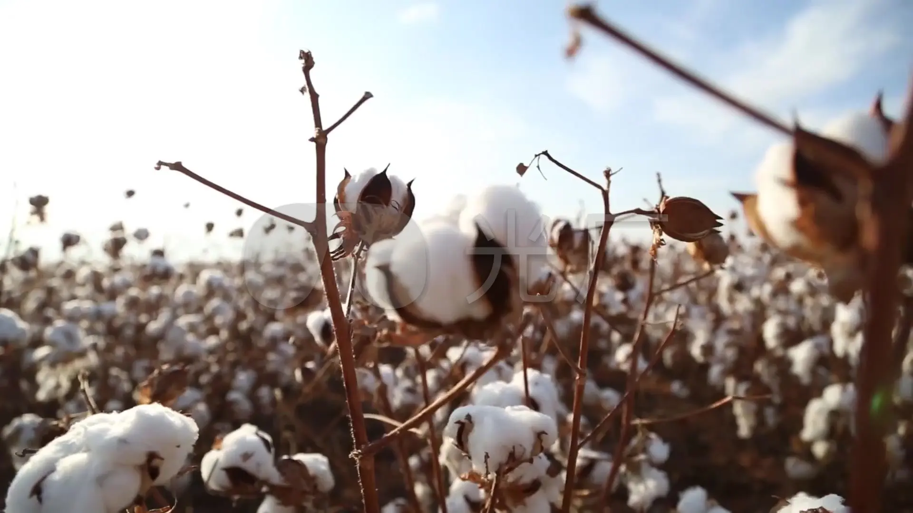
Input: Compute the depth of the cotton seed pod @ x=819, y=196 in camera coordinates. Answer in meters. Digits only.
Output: 0.329
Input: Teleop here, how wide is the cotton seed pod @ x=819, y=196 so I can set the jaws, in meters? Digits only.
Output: 0.057
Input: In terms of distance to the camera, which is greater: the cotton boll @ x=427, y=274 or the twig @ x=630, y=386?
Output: twig
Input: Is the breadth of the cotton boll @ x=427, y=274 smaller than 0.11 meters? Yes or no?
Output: yes
